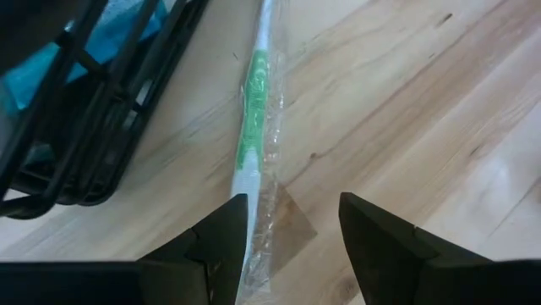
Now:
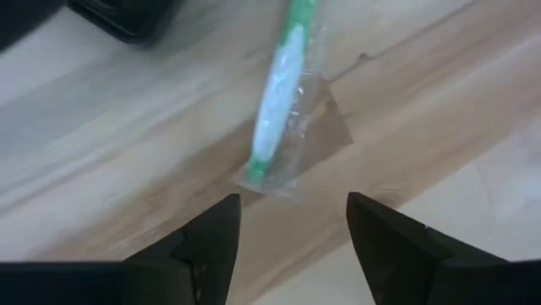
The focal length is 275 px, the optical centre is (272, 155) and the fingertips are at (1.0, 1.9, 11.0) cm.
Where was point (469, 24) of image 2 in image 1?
[400, 108]
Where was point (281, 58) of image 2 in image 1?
[240, 180]
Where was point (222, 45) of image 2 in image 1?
[182, 175]
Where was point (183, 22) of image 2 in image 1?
[138, 163]
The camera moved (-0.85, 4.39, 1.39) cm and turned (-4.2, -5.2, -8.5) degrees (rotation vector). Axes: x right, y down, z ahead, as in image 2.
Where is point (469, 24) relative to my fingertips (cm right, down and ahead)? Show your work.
Same point in image 1: (400, 108)
Lens distortion: small
Without the rotation = (400, 108) rotated by (4.2, 5.2, 8.5) degrees = (441, 107)
Shift in y = 107 - 24 = 83 px
Pixels from centre = 107 - 155 = -48 px
Depth = (focal length × move down - pixels from centre × move ahead) / shift = (275 × 4.39 - (-48) × 1.39) / 83 = (1207.25 - (-66.72)) / 83 = 1273.97 / 83 = 15.3 cm
Right of the camera ≈ 11.1 cm
Down from the camera ≈ -7.4 cm
From the fingertips = (right, down, depth) - fingertips = (11.1, -7.4, 15.3) - (1.0, 1.9, 11.0) = (10.1, -9.3, 4.3) cm
Would closing now pinch that exact spot? no
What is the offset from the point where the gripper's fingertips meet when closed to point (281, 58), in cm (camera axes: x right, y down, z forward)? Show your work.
Same point in image 1: (240, 180)
Lens distortion: small
Without the rotation = (240, 180) rotated by (4.2, 5.2, 8.5) degrees = (263, 157)
Shift in y = 157 - 58 = 99 px
Pixels from centre = 157 - 155 = 2 px
Depth = (focal length × move down - pixels from centre × move ahead) / shift = (275 × 4.39 - 2 × 1.39) / 99 = (1207.25 - 2.78) / 99 = 1204.47 / 99 = 12.2 cm
Right of the camera = (x - centre x) × depth / focal length = (281 - 272) × 12.2 / 275 = 0.4 cm
Down from the camera = (y - centre y) × depth / focal length = (58 - 155) × 12.2 / 275 = -4.3 cm
From the fingertips = (right, down, depth) - fingertips = (0.4, -4.3, 12.2) - (1.0, 1.9, 11.0) = (-0.6, -6.2, 1.2) cm
Would closing now pinch that exact spot? no
